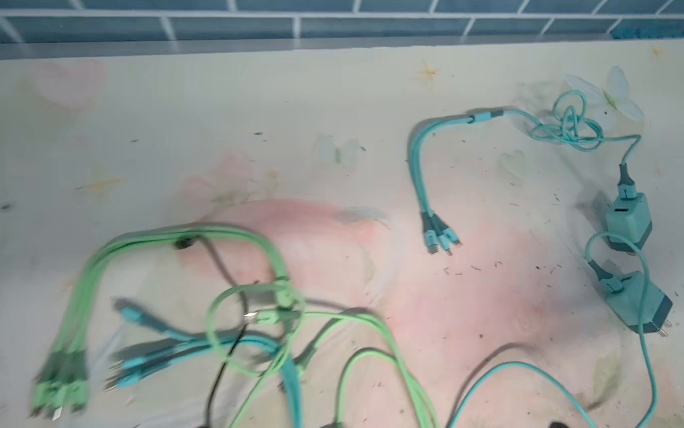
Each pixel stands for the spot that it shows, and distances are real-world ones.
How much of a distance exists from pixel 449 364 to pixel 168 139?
1.001 feet

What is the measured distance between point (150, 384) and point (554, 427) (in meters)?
0.262

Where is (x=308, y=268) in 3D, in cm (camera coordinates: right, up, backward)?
(-2.7, -4.6, -28.8)

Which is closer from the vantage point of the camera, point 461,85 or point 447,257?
point 447,257

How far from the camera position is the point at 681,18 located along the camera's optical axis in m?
0.497

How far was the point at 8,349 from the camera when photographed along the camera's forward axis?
9.64 inches

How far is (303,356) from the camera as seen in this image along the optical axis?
0.859 ft

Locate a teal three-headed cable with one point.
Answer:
(417, 167)

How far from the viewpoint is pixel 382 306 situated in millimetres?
284

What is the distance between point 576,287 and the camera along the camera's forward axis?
31.5cm

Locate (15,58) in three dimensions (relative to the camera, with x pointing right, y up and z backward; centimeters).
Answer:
(-28.0, 12.5, -33.8)

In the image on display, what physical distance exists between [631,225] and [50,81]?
1.783 feet

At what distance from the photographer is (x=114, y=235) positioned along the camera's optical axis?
0.279 metres

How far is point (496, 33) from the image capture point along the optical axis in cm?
44.8

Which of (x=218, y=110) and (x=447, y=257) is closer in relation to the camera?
(x=447, y=257)

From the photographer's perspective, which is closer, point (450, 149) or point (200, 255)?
point (200, 255)

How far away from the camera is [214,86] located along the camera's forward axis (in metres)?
0.339
